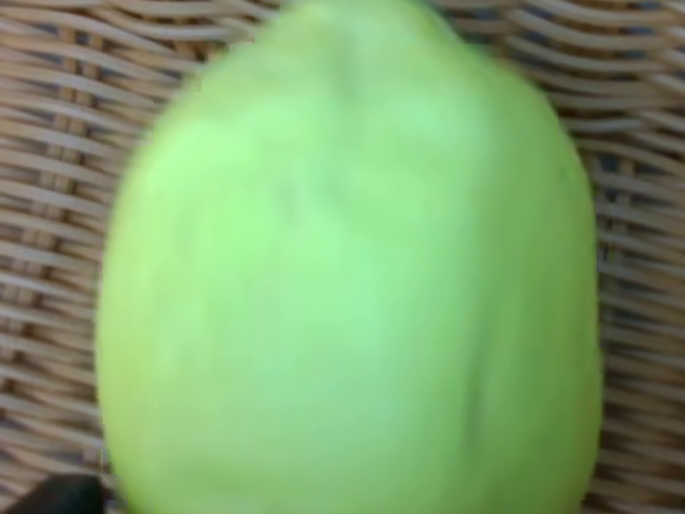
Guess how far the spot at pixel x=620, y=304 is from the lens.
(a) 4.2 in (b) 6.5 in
b
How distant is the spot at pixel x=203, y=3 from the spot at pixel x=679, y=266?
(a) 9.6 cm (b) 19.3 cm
a
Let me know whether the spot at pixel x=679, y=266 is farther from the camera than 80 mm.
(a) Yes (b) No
a
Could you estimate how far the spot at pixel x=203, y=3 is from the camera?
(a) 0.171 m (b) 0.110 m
a
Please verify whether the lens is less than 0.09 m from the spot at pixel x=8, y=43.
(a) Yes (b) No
b
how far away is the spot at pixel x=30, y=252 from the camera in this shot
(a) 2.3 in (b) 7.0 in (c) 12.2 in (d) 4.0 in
b
